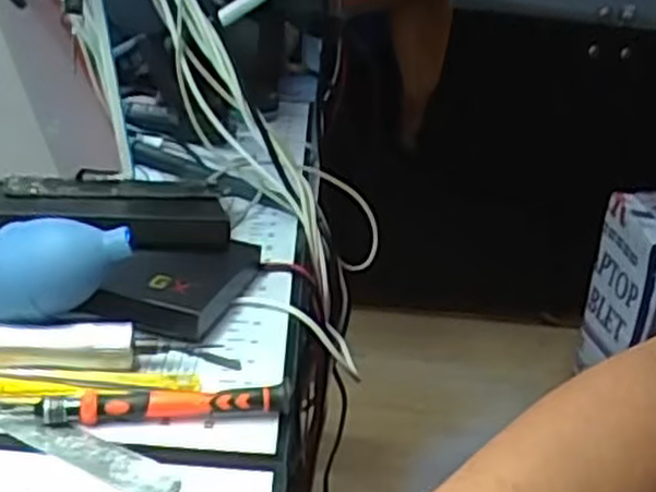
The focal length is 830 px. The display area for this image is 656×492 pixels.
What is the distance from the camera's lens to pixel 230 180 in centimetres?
65.4

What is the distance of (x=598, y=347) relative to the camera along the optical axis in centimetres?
100.0

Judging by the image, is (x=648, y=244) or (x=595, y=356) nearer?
(x=648, y=244)

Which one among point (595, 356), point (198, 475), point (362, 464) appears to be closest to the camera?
point (198, 475)

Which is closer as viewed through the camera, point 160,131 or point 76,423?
point 76,423

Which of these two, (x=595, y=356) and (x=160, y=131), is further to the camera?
(x=595, y=356)

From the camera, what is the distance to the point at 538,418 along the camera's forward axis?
0.357 meters

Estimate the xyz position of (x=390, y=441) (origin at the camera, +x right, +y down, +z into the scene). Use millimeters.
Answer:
(120, 376, 1600)

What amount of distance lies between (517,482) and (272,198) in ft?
1.204

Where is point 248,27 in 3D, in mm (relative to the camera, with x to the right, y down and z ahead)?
(-77, -213, 818)

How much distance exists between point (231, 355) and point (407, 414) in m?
1.274

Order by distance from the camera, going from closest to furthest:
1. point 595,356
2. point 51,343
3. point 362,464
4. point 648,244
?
1. point 51,343
2. point 648,244
3. point 595,356
4. point 362,464

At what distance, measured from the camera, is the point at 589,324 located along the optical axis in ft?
3.321

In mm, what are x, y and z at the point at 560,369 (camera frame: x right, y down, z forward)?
(539, 286, 1908)

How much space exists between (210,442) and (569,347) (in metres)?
1.712

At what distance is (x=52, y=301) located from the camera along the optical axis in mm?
419

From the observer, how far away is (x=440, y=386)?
1795mm

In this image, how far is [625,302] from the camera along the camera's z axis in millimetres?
934

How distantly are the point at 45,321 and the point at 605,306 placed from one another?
72.8cm

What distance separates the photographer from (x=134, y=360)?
427 millimetres

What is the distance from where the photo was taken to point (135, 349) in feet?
1.399

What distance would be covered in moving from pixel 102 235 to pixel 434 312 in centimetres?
168.2

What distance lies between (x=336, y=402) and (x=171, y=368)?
27.4cm
